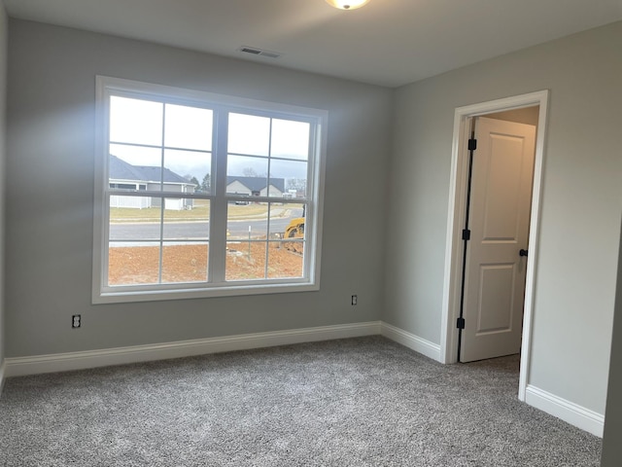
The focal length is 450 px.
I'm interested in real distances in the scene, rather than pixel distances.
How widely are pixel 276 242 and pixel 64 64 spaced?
2.18 meters

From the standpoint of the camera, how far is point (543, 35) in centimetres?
296

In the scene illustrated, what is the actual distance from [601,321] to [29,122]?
13.1ft

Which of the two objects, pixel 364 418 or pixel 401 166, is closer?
pixel 364 418

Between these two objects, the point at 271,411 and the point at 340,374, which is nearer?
the point at 271,411

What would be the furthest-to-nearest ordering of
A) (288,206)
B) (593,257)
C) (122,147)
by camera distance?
(288,206) > (122,147) > (593,257)

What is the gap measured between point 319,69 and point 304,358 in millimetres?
2542

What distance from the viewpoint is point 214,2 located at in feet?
8.82

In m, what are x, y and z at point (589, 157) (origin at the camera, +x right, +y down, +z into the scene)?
(1.75, -0.48, 2.82)

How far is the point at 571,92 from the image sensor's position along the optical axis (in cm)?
292

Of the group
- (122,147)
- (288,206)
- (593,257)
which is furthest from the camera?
(288,206)

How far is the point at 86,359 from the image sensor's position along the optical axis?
3424 mm

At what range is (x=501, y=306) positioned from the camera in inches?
160

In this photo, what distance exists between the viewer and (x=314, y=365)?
3713mm

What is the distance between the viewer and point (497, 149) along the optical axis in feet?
12.7

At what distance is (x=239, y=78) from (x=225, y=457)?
9.54 feet

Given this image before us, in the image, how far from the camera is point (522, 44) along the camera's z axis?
3.15 m

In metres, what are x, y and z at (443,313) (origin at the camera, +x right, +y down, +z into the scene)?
(1.17, 0.71, 3.96)

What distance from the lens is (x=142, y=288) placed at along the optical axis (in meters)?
3.66

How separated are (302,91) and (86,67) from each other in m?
1.78

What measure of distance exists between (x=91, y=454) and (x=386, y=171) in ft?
11.4

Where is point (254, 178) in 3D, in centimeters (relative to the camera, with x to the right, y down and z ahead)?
(-51, -50, 405)
